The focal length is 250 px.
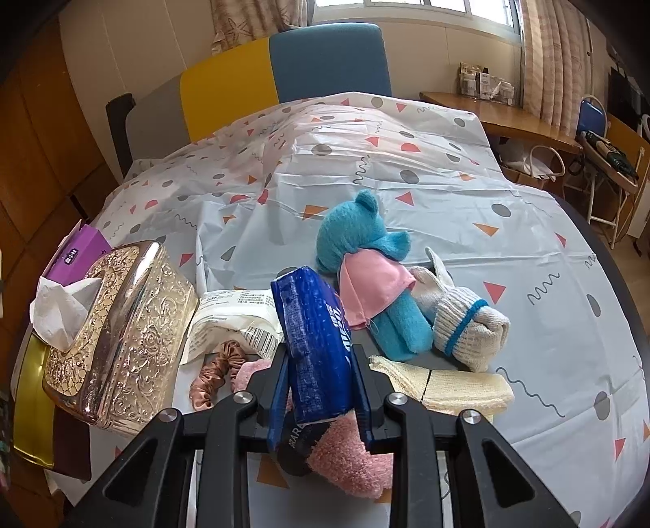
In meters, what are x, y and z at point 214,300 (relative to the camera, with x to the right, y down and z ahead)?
(-0.096, 0.015, 0.216)

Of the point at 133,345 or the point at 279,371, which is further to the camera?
the point at 133,345

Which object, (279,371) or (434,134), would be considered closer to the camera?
(279,371)

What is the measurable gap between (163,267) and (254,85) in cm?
79.8

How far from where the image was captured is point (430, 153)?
1.193 feet

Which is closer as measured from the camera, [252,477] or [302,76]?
[252,477]

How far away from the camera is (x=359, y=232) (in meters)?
0.205

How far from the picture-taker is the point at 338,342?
10.3 centimetres

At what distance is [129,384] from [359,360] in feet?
0.544

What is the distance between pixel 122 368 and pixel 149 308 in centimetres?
5.8

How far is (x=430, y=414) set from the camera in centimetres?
6.8

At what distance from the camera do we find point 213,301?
21.2cm

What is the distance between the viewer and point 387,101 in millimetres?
492

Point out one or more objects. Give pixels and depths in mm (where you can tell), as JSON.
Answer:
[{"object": "purple box", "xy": [77, 252]}, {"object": "pink fuzzy sock", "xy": [345, 459], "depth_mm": 115}, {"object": "ornate golden tissue box", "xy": [121, 337], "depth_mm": 137}, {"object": "wooden desk", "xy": [507, 118]}, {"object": "patterned cloth", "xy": [447, 182], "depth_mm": 322}, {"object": "brown scrunchie", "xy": [215, 373], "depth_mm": 190}]

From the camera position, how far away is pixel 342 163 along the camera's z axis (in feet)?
1.096

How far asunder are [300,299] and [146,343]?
0.472ft

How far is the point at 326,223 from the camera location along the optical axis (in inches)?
8.69

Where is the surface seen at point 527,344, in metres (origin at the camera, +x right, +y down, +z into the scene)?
(0.188, 0.055, 0.162)
